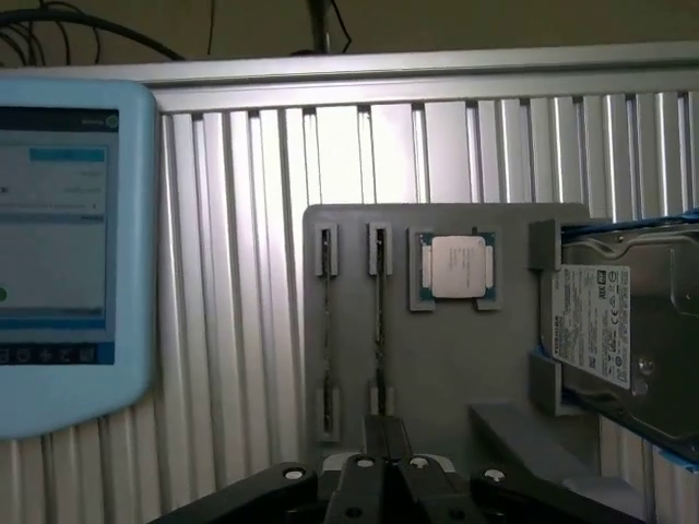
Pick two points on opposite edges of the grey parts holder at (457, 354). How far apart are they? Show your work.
Real span ≈ 18.3 cm
Opposite edges: (448, 204), (452, 459)
Span in the image = sqrt((452 - 448)^2 + (459 - 204)^2) = 255 px
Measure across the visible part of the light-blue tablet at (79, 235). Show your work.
Real span ≈ 22.1 cm
Opposite edges: (79, 80), (79, 421)
Span in the image = 421 - 80 = 341 px
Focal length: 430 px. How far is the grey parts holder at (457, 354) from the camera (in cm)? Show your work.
Distance from the camera = focal length * real span / span in the image = 430 * 18.3 / 255 = 30.9 cm
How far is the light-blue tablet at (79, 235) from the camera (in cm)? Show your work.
Distance from the camera = focal length * real span / span in the image = 430 * 22.1 / 341 = 27.9 cm
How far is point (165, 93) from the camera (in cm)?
31.2
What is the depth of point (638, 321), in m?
0.204
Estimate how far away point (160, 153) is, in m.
0.310
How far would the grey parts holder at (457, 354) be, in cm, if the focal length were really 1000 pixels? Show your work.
Distance from the camera = focal length * real span / span in the image = 1000 * 18.3 / 255 = 71.8 cm
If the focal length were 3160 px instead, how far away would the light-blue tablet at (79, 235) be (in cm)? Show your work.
Distance from the camera = focal length * real span / span in the image = 3160 * 22.1 / 341 = 204.8 cm
